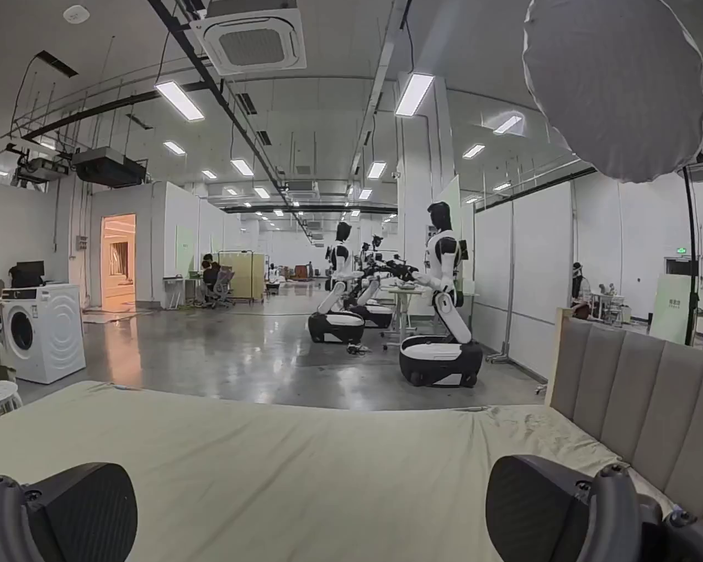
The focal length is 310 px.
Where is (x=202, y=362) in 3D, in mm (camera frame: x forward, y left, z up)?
(2966, 1559, -849)

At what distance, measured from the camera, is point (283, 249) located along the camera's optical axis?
852.9cm

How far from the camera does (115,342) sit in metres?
3.389

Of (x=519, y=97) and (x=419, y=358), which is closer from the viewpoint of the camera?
(x=419, y=358)

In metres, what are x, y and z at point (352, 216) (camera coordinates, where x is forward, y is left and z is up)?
(8.941, -0.039, 1.845)

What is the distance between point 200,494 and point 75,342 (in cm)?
277.1

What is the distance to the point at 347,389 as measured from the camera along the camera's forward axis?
2487mm

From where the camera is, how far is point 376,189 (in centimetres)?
910.4

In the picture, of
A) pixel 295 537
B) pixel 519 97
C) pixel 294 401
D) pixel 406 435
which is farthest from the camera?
pixel 519 97

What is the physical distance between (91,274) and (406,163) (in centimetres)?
808.1

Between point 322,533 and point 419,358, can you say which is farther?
point 419,358

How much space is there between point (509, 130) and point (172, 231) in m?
9.211

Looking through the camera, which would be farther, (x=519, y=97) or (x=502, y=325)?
(x=519, y=97)

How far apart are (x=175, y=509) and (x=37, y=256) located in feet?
27.831

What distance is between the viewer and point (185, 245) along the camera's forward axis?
752.4cm

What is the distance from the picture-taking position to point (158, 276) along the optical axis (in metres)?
6.582

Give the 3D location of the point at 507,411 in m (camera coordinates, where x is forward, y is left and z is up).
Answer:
(1.027, -0.600, -0.463)

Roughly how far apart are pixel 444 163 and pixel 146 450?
6.850 metres

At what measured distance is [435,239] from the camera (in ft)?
8.594

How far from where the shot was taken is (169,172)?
27.683 ft

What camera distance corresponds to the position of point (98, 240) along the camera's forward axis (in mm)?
6269

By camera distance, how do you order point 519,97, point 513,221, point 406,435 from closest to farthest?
point 406,435 → point 513,221 → point 519,97

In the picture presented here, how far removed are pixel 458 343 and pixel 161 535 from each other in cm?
268.3
